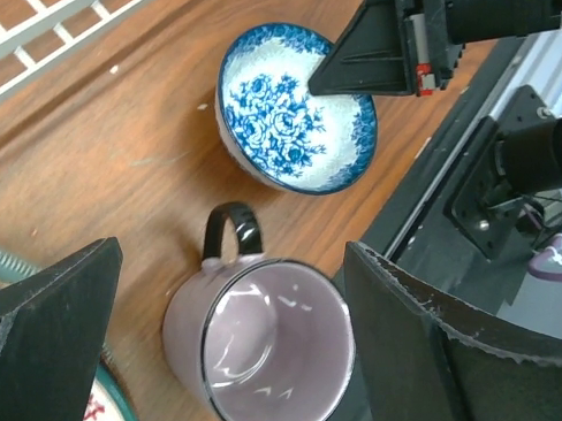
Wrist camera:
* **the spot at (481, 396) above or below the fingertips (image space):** Below
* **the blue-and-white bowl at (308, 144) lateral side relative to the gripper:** Right
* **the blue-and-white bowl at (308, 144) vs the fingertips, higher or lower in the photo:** Higher
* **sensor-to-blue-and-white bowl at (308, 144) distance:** 32.3 cm
